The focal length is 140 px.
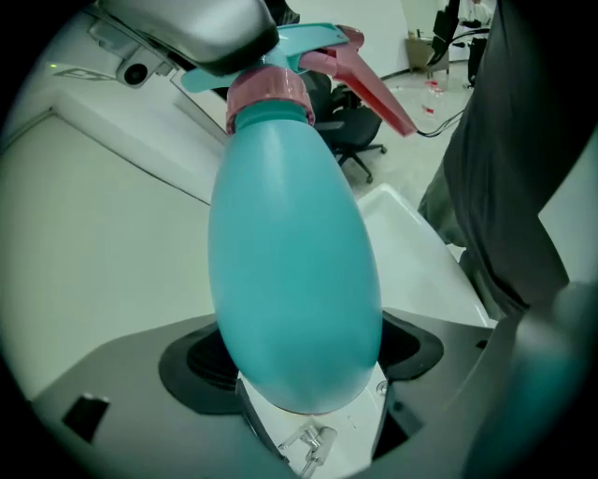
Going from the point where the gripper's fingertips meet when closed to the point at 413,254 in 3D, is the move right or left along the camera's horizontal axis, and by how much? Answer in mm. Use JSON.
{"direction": "right", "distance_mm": 230}

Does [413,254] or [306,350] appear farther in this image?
[413,254]

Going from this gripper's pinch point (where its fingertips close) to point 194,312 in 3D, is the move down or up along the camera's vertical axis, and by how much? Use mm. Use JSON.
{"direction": "down", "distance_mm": 450}

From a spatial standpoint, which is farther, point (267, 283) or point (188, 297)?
point (188, 297)

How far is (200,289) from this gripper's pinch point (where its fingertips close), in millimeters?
1177

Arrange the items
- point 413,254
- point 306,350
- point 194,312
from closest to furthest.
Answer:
1. point 306,350
2. point 413,254
3. point 194,312

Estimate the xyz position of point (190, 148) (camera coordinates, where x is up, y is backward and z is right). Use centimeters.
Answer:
(109.2, -124.0, -133.7)

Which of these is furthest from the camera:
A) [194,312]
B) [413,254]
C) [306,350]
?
[194,312]

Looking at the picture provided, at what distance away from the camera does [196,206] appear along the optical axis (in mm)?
1278

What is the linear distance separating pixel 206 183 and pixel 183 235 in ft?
2.216

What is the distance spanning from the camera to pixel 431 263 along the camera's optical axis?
0.229m

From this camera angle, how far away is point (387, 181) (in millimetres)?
1035

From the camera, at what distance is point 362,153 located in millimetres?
1211

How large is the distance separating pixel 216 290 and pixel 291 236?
0.156ft

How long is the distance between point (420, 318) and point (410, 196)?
47.50 inches

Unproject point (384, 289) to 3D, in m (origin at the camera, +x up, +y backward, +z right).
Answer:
(-0.108, -0.274, 0.178)

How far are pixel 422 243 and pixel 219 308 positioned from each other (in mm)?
352

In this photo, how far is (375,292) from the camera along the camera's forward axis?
0.212 ft

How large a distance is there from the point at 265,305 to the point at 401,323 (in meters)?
0.076

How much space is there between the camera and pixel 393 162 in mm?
1049

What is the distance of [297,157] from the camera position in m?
0.062

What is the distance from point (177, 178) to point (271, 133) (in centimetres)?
176.1

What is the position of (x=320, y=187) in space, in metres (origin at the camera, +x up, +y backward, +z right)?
(0.023, -0.061, 0.008)

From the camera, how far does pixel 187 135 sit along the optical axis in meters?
1.270

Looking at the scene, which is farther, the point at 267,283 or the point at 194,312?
the point at 194,312

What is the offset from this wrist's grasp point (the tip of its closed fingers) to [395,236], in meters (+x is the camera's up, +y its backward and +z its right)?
(0.062, -0.178, 0.204)

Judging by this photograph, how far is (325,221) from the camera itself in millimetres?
58
